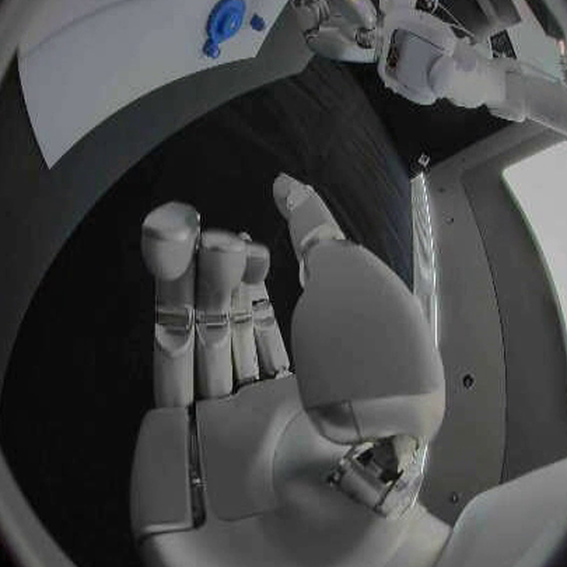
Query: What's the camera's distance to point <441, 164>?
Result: Approx. 2.15 meters
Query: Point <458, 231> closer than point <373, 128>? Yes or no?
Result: Yes
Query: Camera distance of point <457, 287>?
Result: Approx. 1.31 meters
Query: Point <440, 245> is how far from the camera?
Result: Approx. 1.64 meters
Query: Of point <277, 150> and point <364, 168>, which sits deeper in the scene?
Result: Point <364, 168>
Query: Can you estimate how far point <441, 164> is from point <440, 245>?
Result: Approx. 1.54 meters
